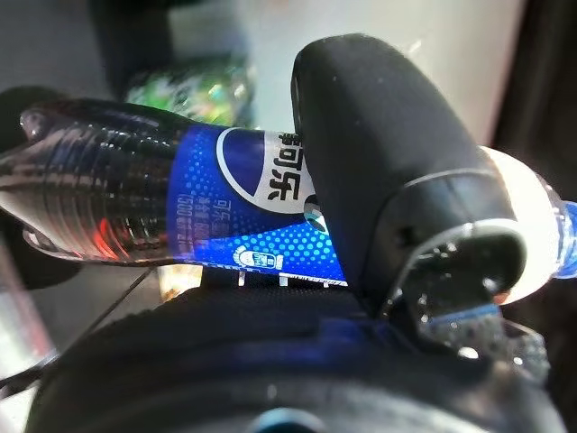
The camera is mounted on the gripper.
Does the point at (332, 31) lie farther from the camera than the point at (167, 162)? Yes
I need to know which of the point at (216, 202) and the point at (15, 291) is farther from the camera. The point at (15, 291)
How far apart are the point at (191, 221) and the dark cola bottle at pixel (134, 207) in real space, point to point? Approximately 0.7 in
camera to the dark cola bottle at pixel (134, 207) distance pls Approximately 3.4 in
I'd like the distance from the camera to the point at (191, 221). Approximately 3.4 in
